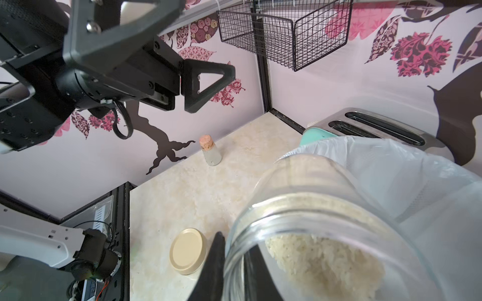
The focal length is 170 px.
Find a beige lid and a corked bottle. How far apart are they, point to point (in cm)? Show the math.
Beige lid: pixel (188, 252), depth ~ 36.5 cm
Corked bottle: pixel (211, 153), depth ~ 63.7 cm
Difference in the image plane ~ 18.9 cm
Depth difference = 63.7 - 36.5 = 27.2 cm
Total distance = sqrt(difference in the image plane**2 + depth difference**2) = sqrt(18.9**2 + 27.2**2) = 33.1 cm
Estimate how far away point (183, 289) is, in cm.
41.9
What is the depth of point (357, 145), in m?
0.25
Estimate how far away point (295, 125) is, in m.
0.71
